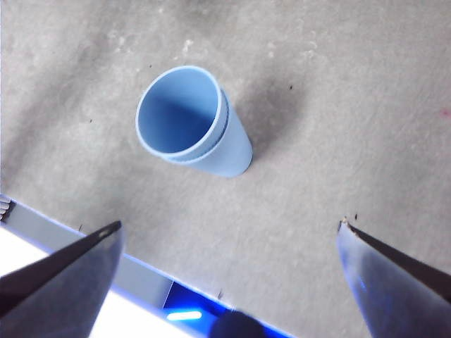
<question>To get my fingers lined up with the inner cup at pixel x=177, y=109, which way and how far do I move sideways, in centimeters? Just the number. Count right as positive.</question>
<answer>-5.2</answer>
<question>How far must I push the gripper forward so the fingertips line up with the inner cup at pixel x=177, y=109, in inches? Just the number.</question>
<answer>7.7</answer>
